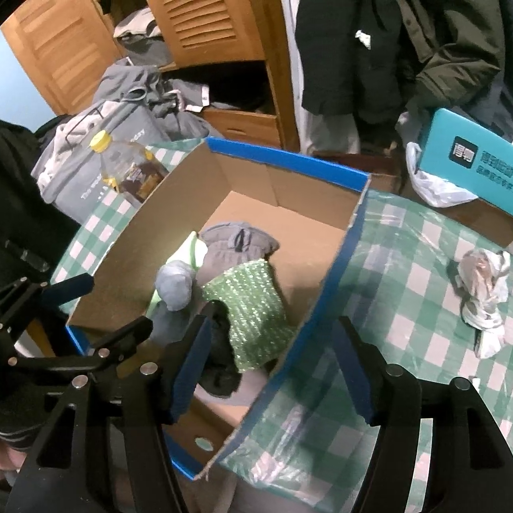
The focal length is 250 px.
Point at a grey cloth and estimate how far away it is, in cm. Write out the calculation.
Position in the image: (233, 245)
Edge pixels: (219, 223), (238, 264)
Span in pixels = √((238 − 219)² + (264 − 223)²) = 45 px
Physical span ≈ 5.3 cm
Depth = focal length × physical span / span in pixels = 250 × 5.3 / 45 = 29.4 cm
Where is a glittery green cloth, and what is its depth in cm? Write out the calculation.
Position in the image: (262, 333)
Edge pixels: (230, 268), (273, 358)
Span in pixels = √((273 − 230)² + (358 − 268)²) = 100 px
Physical span ≈ 10.2 cm
Depth = focal length × physical span / span in pixels = 250 × 10.2 / 100 = 25.5 cm
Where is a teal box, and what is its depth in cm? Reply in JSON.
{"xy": [460, 152], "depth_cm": 32.0}
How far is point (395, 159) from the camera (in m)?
0.647
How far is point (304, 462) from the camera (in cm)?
19.6
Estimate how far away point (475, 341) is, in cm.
22.3
